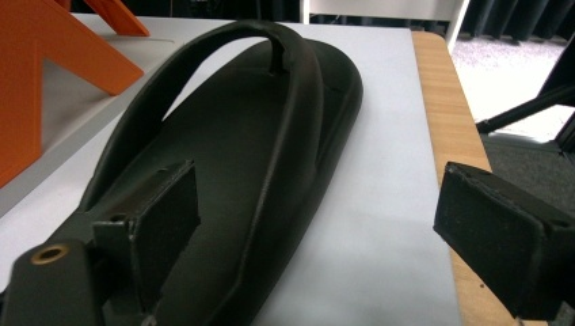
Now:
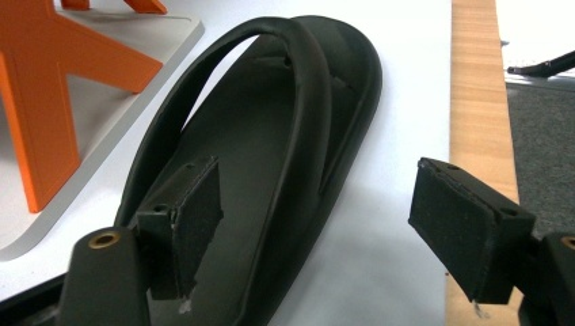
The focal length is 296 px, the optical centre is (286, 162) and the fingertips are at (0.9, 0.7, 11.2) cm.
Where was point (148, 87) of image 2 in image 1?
[127, 91]
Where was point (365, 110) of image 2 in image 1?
[351, 106]
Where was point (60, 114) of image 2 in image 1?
[28, 99]
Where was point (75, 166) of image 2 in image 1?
[33, 158]
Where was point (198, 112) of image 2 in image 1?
[179, 109]
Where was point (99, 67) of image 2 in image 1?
[79, 58]
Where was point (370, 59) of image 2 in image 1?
[352, 68]
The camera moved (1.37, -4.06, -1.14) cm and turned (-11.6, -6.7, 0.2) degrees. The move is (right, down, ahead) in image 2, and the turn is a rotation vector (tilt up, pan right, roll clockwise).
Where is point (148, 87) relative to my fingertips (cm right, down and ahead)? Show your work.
Match in image 1: (127, 91)
Lens distortion: small
Corrected for the turn = (127, 91) rotated by (11.6, 6.7, -0.2) degrees = (160, 30)
Parallax in y = 30 − 87 = -57 px
Pixels from centre = 30 − 162 = -132 px
Depth = (focal length × move down − pixels from centre × move ahead) ÷ parallax = (296 × (-4.06) − (-132) × (-1.14)) ÷ (-57) = (-1201.76 − 150.48) ÷ (-57) = -1352.24 ÷ (-57) = 23.7 cm
Right of the camera ≈ -11.2 cm
Down from the camera ≈ -6.1 cm
From the fingertips = (right, down, depth) − fingertips = (-11.2, -6.1, 23.7) − (0.9, 0.7, 11.2) = (-12.1, -6.8, 12.5) cm
If I closed now, would that point be between the fingertips? no
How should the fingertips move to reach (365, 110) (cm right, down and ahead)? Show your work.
Match in image 1: (351, 106)
Lens distortion: small
Corrected for the turn = (351, 106) rotated by (11.6, 6.7, -0.2) degrees = (394, 37)
Parallax in y = 37 − 110 = -73 px
Pixels from centre = 37 − 162 = -125 px
Depth = (focal length × move down − pixels from centre × move ahead) ÷ parallax = (296 × (-4.06) − (-125) × (-1.14)) ÷ (-73) = (-1201.76 − 142.5) ÷ (-73) = -1344.26 ÷ (-73) = 18.4 cm
Right of the camera = (x − centre x) × depth ÷ focal length = (365 − 286) × 18.4 ÷ 296 = 4.9 cm
Down from the camera = (y − centre y) × depth ÷ focal length = (110 − 162) × 18.4 ÷ 296 = -3.2 cm
From the fingertips = (right, down, depth) − fingertips = (4.9, -3.2, 18.4) − (0.9, 0.7, 11.2) = (4.0, -3.9, 7.2) cm
If I closed now, would that point be between the fingertips? no
